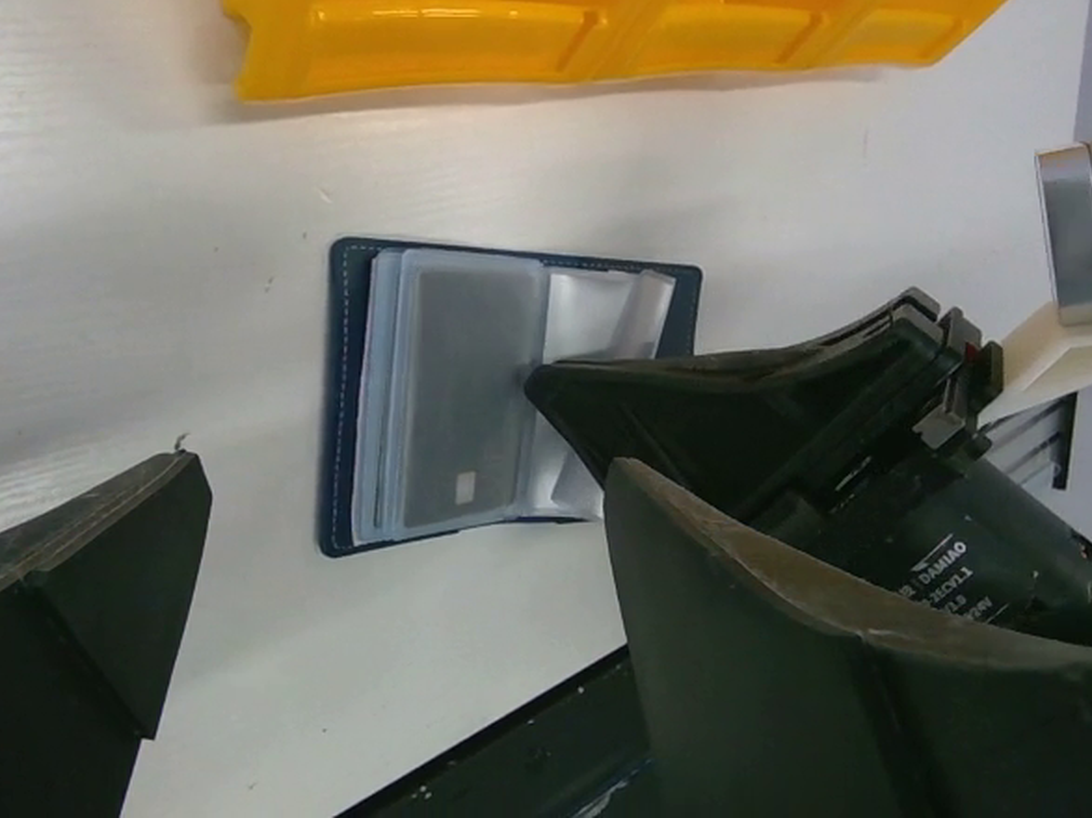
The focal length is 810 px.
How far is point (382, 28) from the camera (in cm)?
19.7
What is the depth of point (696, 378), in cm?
24.1
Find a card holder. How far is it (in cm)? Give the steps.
Location: (447, 460)
Edges: (504, 522), (516, 253)
Size in the image = √((516 - 504)² + (522 - 253)²) = 269 px
Physical size ≈ 9.9 cm
Depth = focal length × physical size / size in the image = 810 × 9.9 / 269 = 29.8 cm
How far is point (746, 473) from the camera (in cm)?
23.3
